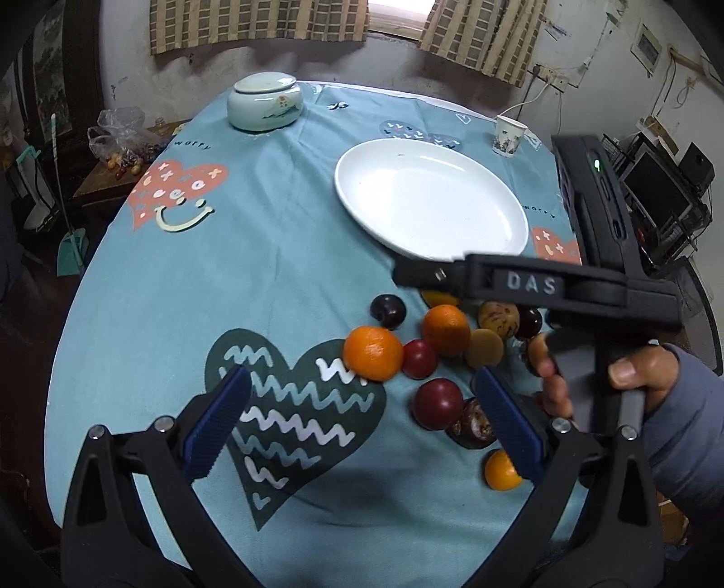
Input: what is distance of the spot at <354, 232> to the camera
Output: approximately 10.8 in
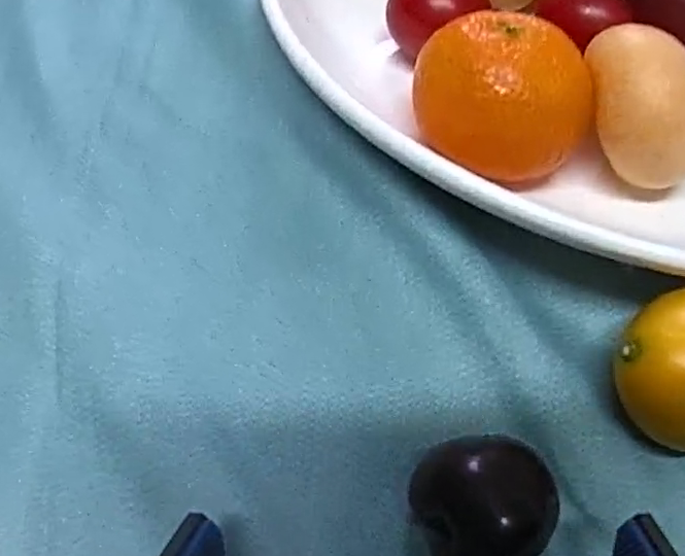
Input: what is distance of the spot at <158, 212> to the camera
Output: approximately 6.7 in
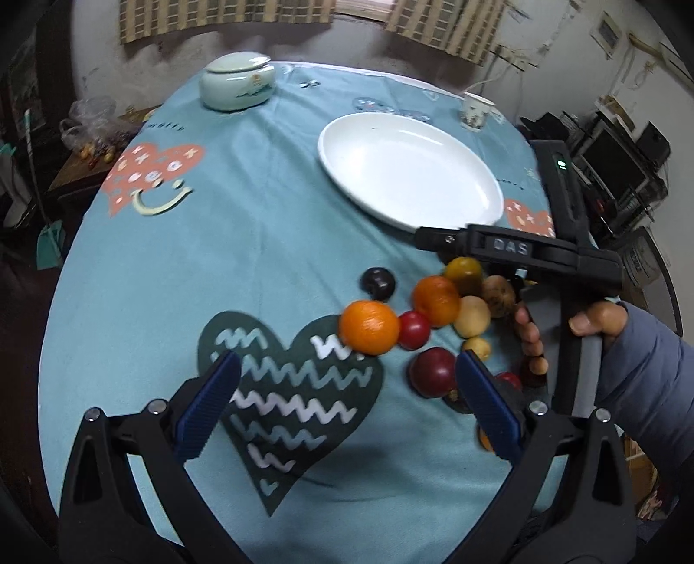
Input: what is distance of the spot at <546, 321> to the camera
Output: approximately 6.1 in
